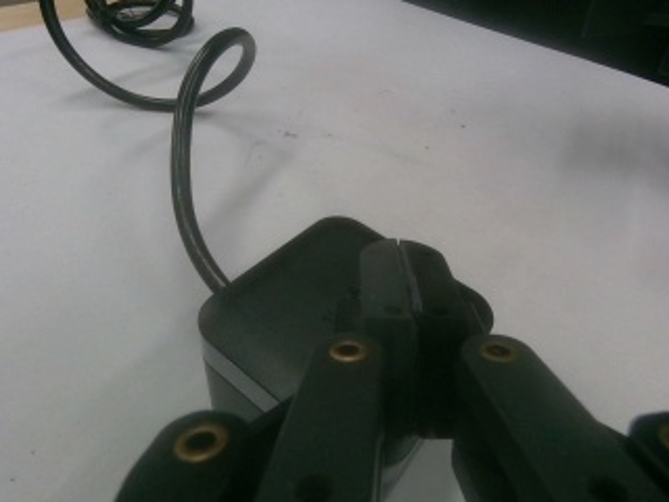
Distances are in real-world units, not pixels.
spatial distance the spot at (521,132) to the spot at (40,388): 0.315 m
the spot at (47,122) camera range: 0.255 m
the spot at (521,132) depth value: 0.321 m
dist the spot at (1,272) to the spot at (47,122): 0.112 m
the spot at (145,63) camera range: 0.319 m
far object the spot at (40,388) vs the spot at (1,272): The spot at (1,272)
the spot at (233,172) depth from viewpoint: 0.245 m
